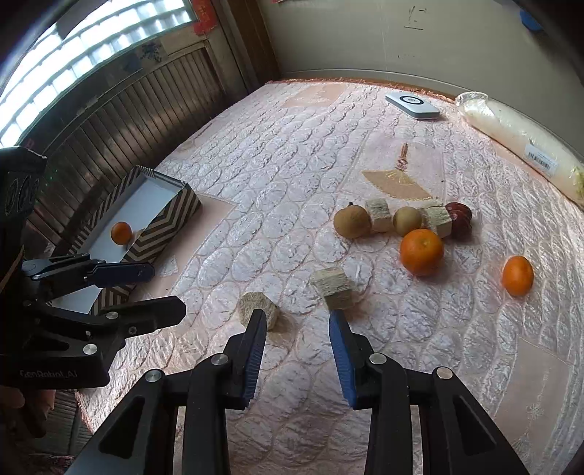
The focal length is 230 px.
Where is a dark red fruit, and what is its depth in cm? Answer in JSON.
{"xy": [460, 216], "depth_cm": 14.2}
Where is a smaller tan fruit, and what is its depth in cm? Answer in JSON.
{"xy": [407, 220], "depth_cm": 15.7}
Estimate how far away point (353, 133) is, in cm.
26.3
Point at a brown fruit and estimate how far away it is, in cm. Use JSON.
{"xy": [351, 221], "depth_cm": 16.6}
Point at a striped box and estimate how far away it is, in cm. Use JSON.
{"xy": [166, 219], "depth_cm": 21.6}
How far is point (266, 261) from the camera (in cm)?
18.8
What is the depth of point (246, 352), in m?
0.085
